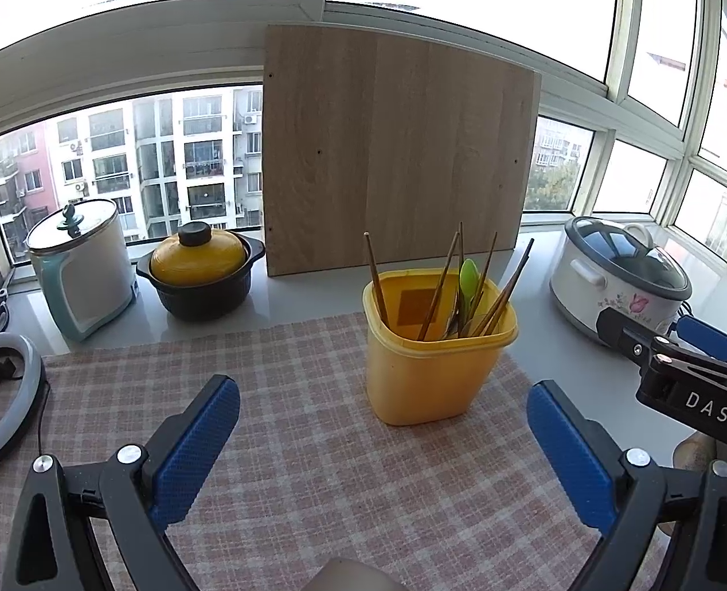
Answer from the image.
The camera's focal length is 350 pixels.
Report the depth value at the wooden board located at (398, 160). 567 mm
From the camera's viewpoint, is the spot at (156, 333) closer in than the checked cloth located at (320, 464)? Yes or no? no
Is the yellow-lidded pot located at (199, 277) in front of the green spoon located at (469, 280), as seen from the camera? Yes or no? no
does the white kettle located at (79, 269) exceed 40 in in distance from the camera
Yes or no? no
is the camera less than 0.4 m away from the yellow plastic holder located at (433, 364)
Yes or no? yes
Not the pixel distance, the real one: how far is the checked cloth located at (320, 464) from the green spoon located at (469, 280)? 251 mm
